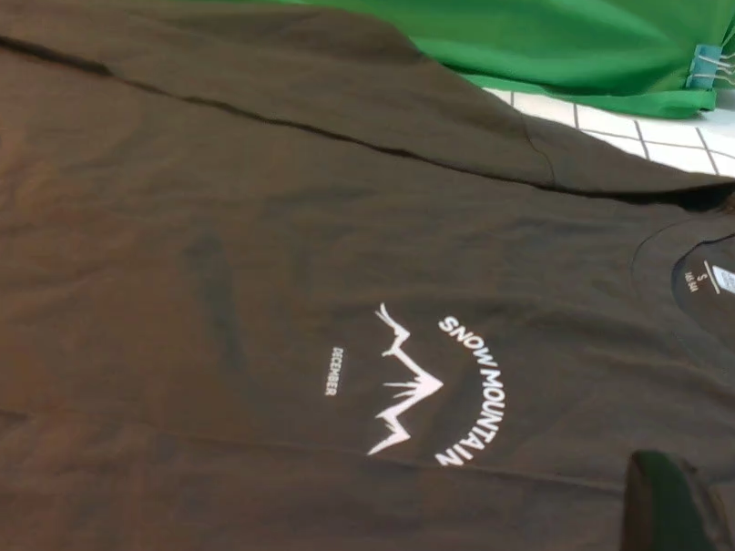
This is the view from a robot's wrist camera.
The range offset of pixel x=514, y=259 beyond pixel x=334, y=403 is 10 cm.
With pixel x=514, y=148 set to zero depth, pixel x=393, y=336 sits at -18 cm.
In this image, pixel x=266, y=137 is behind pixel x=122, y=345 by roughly 17 cm.
